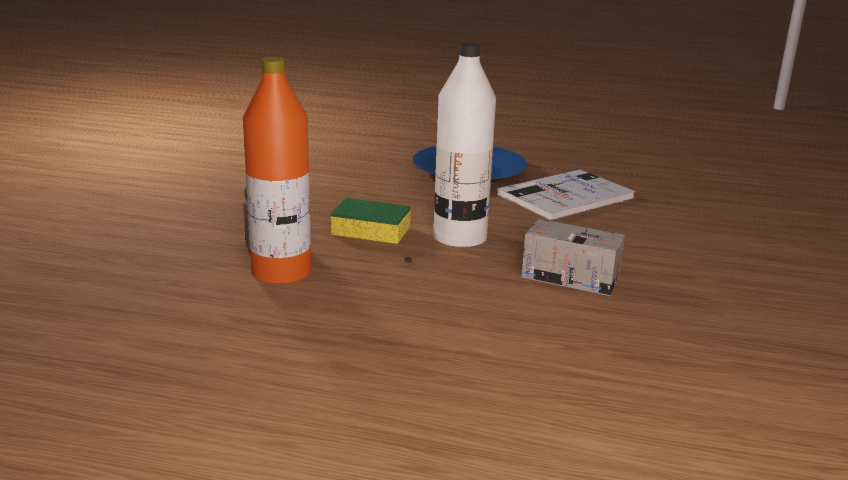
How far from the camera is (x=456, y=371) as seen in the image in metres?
1.031

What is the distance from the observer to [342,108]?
2111 millimetres

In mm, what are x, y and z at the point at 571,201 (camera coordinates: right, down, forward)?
(263, -69, 1532)

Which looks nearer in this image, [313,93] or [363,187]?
[363,187]

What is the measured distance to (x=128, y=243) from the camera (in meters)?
1.340

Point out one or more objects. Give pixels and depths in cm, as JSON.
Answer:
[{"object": "bottle", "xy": [464, 153], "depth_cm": 130.6}, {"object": "box", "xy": [573, 256], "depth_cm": 122.5}]

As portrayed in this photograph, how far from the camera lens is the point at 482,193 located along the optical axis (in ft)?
4.410

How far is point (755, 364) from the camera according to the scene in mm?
1067

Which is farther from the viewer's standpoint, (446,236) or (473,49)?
(446,236)

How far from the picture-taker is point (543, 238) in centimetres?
123.4

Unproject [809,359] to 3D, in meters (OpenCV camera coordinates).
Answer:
(0.485, 0.150, 1.082)

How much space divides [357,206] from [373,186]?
0.208 metres

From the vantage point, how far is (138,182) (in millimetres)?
1591

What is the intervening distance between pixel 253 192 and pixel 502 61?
64.70 inches

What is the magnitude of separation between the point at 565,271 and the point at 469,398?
32.9 cm

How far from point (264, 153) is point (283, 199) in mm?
70

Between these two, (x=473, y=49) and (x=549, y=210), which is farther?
(x=549, y=210)

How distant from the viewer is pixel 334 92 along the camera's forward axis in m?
2.255
